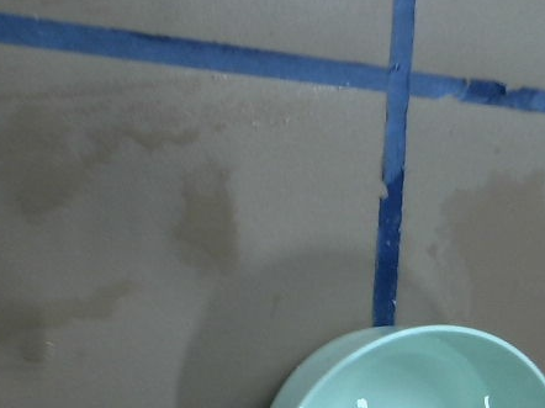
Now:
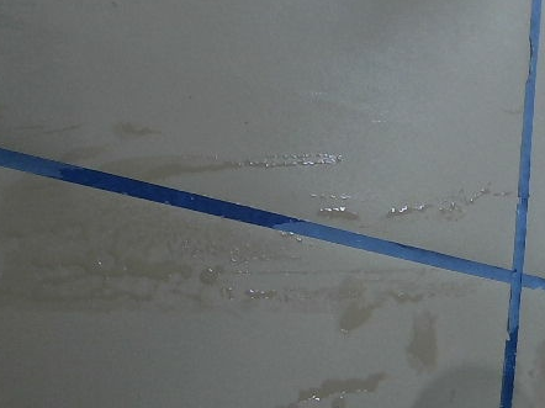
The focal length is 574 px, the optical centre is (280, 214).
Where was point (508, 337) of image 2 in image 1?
[385, 190]
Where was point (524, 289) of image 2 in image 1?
[415, 100]
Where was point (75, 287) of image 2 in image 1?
out of view
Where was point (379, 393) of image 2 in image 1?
[119, 319]
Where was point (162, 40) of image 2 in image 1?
out of view
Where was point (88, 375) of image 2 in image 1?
out of view
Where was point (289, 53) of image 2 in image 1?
out of view
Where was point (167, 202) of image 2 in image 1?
out of view
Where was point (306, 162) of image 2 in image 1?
out of view
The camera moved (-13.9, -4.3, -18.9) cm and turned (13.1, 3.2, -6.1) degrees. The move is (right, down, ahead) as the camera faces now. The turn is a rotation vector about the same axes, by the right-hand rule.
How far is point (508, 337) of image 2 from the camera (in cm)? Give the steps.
Same point in image 1: (385, 190)
Lens distortion: small
Without the rotation = (385, 190) rotated by (-13.1, -3.2, 6.1) degrees = (349, 332)
Shift in x = 349 − 508 = -159 px
Pixels from centre = 349 − 280 = 69 px
Depth = (focal length × move right − pixels from centre × move ahead) / shift = (574 × (-13.9) − 69 × (-18.9)) / (-159) = (-7978.6 − (-1304.1)) / (-159) = -6674.5 / (-159) = 42.0 cm
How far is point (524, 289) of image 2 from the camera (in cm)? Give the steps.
Same point in image 1: (415, 100)
Lens distortion: small
Without the rotation = (415, 100) rotated by (-13.1, -3.2, 6.1) degrees = (384, 246)
Shift in x = 384 − 524 = -140 px
Pixels from centre = 384 − 280 = 104 px
Depth = (focal length × move right − pixels from centre × move ahead) / shift = (574 × (-13.9) − 104 × (-18.9)) / (-140) = (-7978.6 − (-1965.6)) / (-140) = -6013 / (-140) = 43.0 cm
